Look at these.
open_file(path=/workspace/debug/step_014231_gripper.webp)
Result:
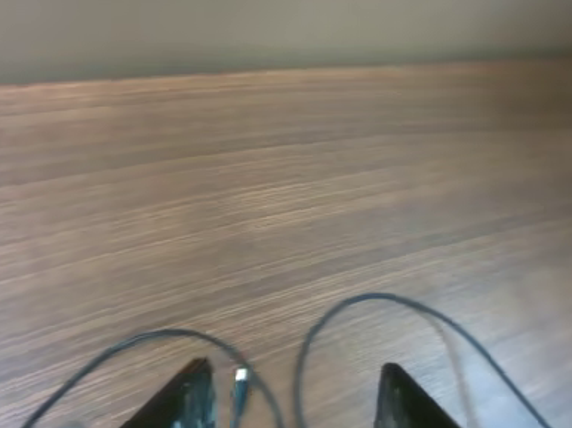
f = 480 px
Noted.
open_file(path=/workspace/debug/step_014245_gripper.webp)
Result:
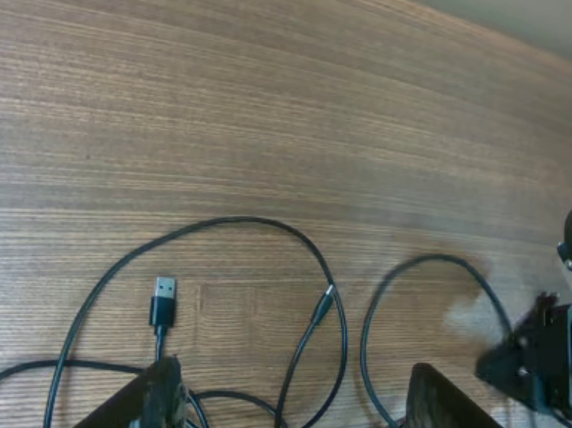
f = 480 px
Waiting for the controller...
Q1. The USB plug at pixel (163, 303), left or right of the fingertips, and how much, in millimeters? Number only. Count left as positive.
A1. +82

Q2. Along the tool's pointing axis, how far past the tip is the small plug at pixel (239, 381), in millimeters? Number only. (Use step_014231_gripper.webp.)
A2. 181

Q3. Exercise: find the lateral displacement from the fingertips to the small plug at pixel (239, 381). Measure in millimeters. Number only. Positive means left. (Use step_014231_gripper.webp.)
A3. +44

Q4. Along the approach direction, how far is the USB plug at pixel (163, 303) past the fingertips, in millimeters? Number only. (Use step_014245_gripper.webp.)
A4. 164

